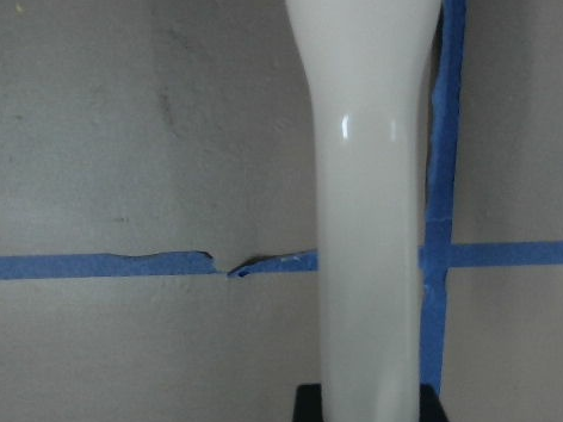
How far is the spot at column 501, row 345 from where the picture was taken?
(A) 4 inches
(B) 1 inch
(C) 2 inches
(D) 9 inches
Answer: D
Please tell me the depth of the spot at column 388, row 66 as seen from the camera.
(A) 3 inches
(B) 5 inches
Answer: B
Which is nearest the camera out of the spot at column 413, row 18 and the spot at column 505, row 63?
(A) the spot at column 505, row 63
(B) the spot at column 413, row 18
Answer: B
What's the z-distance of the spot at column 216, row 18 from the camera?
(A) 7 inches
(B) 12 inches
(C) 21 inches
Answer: A
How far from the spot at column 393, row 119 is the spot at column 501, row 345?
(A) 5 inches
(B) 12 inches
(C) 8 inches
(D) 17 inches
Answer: A
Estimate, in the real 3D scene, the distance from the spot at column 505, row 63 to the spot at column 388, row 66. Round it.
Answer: 3 inches
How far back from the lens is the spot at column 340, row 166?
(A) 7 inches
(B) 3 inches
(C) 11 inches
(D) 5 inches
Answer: D
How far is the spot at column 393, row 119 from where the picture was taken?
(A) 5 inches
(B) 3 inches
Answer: A
